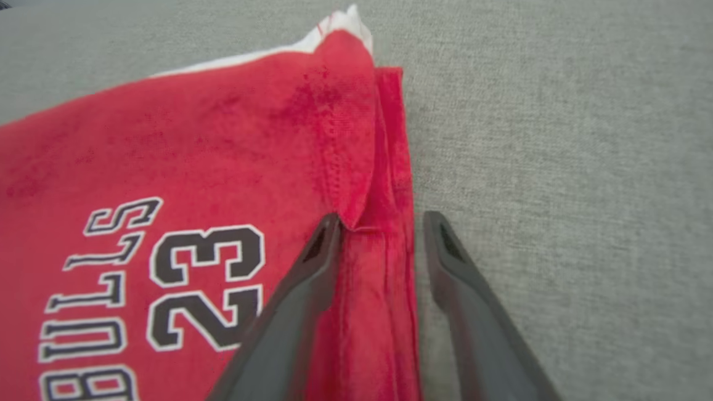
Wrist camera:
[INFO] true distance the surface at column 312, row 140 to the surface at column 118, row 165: 7.1 cm
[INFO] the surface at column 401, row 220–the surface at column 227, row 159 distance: 6.3 cm
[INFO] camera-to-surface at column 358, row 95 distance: 9.2 cm
